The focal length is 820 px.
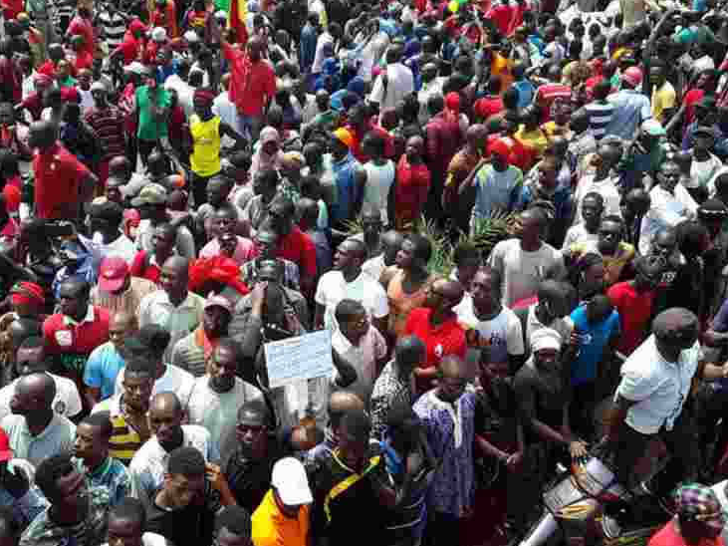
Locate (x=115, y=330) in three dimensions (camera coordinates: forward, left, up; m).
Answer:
(4.55, 1.40, -0.32)

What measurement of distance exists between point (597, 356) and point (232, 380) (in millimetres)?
2320

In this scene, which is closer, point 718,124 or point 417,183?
point 417,183

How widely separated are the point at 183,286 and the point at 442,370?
65.4 inches

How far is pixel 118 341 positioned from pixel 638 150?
500 cm

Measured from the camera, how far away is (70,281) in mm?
4742

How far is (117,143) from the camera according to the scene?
7.90 m

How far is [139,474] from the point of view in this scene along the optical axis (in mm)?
3847

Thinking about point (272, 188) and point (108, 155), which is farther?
point (108, 155)

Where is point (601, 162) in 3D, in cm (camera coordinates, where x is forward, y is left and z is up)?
(639, -182, 85)

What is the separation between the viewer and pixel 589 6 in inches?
544

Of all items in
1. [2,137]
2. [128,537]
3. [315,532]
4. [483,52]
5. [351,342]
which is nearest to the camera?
[128,537]

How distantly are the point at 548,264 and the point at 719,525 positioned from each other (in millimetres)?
2164

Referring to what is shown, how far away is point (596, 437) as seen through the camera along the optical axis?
16.5ft

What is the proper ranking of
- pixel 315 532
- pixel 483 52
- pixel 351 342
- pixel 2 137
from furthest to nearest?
pixel 483 52
pixel 2 137
pixel 351 342
pixel 315 532

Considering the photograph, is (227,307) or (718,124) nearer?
(227,307)

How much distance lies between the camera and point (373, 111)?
7.76 metres

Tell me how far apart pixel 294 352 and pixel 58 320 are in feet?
5.17

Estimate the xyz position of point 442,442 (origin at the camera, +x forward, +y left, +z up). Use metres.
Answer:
(4.40, -0.41, -0.89)

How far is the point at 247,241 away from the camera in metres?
5.72

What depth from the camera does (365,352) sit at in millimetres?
4806

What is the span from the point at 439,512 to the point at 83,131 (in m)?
5.03

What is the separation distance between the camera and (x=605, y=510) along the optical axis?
181 inches
